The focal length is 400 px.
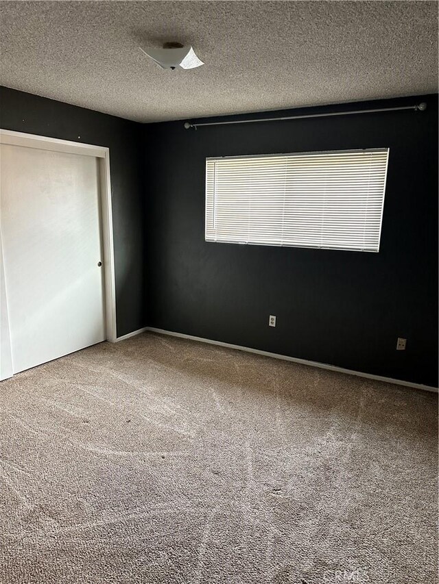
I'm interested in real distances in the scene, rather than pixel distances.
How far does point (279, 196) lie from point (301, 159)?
385mm

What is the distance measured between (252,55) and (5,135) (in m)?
2.07

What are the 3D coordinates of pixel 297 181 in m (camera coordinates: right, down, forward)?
(0.71, -1.02, 3.68)

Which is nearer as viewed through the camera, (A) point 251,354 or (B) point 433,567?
(B) point 433,567

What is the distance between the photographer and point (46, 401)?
3.12 meters

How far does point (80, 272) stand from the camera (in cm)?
407

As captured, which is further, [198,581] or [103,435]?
[103,435]

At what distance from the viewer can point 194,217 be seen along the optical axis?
4.34m

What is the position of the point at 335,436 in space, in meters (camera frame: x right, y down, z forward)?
(0.79, 0.99, 2.75)

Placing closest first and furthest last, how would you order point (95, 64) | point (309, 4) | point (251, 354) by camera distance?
point (309, 4) → point (95, 64) → point (251, 354)

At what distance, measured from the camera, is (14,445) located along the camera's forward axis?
256 cm

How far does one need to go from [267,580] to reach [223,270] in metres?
2.96

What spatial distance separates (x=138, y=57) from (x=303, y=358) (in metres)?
2.90

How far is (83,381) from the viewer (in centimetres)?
349

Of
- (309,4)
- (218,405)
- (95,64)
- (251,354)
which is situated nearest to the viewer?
(309,4)

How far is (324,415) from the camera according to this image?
301 centimetres

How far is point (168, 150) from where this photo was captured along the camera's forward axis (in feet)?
14.3

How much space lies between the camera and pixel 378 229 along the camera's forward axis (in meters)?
3.39

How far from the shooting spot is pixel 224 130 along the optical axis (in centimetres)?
397

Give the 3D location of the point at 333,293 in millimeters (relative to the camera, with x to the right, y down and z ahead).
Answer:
(1045, 13, 3693)

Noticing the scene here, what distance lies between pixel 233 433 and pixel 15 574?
1.45 meters

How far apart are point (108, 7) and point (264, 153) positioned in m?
2.26

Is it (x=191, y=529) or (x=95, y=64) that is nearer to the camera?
(x=191, y=529)
